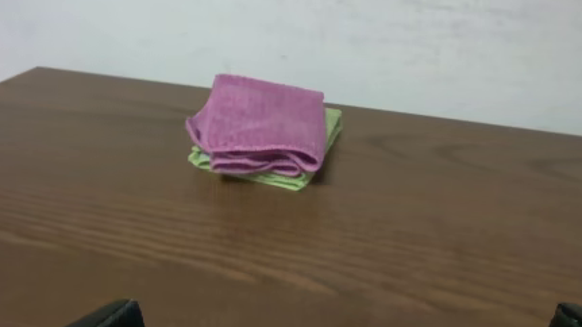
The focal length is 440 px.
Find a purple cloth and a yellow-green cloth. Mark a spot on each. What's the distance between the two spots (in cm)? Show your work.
Purple cloth: at (259, 127), depth ≈ 42.3 cm
Yellow-green cloth: at (301, 181), depth ≈ 43.7 cm
Difference across the image ≈ 6.5 cm
Depth difference = 43.7 - 42.3 = 1.4 cm
Total distance = √(difference across the image² + depth difference²) = √(6.5² + 1.4²) = 6.6 cm
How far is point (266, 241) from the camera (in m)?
0.369
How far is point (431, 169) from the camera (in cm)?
49.3
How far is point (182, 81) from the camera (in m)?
0.684
